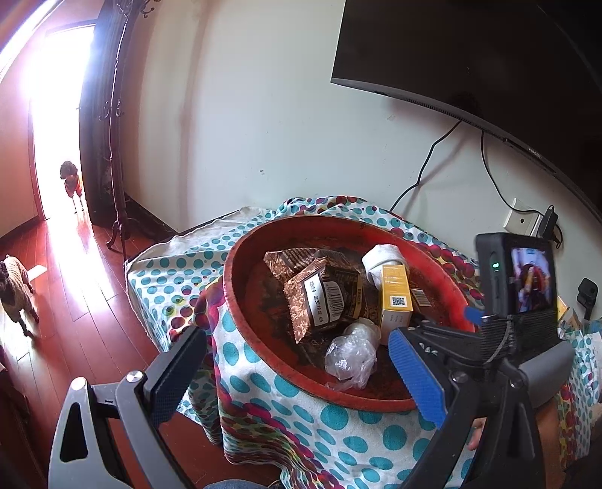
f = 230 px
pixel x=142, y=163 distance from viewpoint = 1239 mm
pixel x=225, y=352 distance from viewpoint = 220 mm
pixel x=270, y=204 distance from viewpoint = 779 mm
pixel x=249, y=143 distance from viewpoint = 721 mm
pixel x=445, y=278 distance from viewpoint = 308 mm
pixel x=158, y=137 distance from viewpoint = 1032 mm
